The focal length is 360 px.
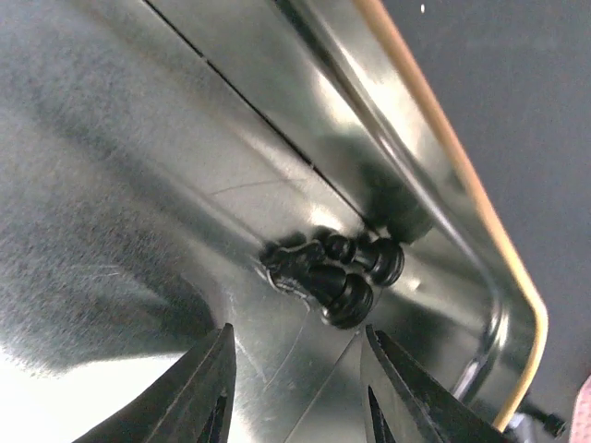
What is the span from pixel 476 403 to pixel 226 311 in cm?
7.0

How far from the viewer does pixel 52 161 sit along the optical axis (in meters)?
0.069

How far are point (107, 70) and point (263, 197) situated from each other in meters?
0.045

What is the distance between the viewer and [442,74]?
0.406ft

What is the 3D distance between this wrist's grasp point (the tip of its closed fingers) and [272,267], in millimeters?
23

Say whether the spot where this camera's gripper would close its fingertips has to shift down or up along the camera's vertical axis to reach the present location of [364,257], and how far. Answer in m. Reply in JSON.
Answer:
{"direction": "up", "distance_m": 0.023}

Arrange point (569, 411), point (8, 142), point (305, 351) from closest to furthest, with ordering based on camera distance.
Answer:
point (8, 142), point (305, 351), point (569, 411)

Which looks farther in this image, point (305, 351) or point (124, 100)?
point (305, 351)

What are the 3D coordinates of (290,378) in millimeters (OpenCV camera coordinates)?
(-2, 53, 124)

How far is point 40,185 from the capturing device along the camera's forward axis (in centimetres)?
6.9

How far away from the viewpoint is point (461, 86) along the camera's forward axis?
5.14 inches

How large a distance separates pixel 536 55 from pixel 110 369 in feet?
0.630

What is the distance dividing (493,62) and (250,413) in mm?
154

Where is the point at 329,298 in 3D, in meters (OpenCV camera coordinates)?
(0.009, 0.021, 0.101)

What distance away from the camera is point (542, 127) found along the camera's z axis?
6.72 inches

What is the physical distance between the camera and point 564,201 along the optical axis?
0.207 meters

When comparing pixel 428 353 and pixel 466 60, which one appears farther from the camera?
pixel 466 60

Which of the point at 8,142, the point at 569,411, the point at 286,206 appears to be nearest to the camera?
the point at 8,142

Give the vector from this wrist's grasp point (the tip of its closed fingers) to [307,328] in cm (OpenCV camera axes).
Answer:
(0.3, 0.2, 2.5)

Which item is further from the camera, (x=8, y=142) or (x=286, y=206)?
(x=286, y=206)

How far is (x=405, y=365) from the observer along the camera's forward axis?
69 millimetres

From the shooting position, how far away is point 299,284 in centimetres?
9.9

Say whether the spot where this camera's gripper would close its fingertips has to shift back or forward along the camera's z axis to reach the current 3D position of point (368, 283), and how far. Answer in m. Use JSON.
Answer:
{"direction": "forward", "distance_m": 0.019}

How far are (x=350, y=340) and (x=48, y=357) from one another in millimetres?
95

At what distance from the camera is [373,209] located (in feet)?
0.363

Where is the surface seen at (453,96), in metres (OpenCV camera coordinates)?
(0.057, -0.046, 0.130)

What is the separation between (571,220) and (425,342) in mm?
175
